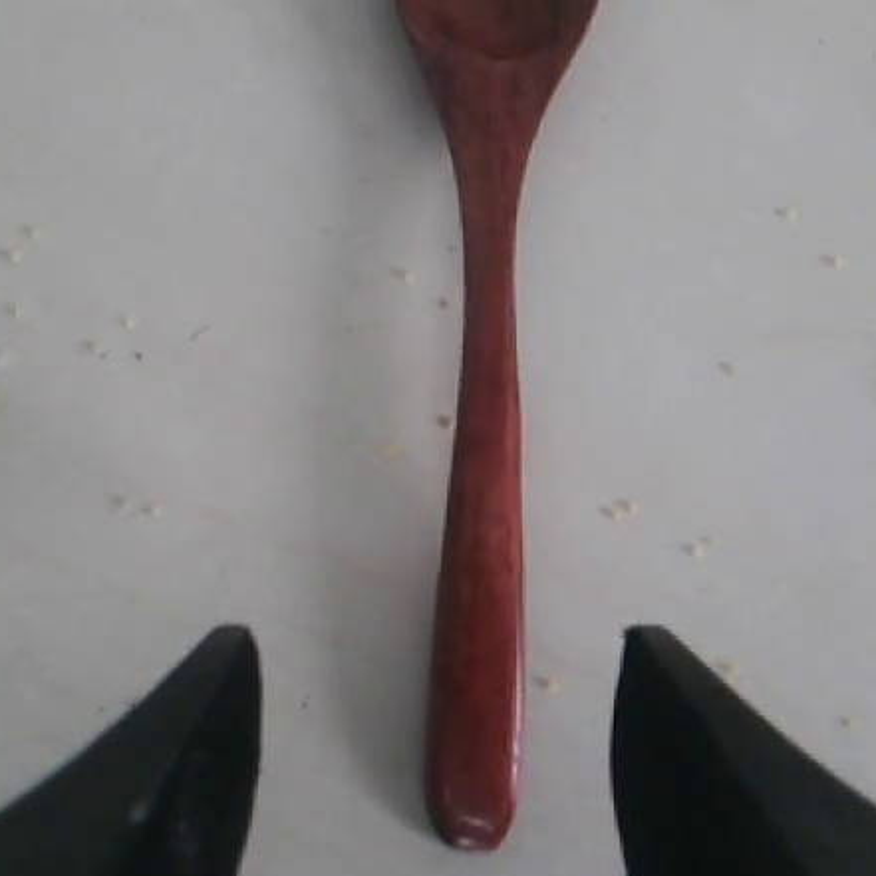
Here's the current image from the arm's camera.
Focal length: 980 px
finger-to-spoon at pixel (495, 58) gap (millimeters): 114
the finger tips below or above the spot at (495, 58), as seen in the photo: below
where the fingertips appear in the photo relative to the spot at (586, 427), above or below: below
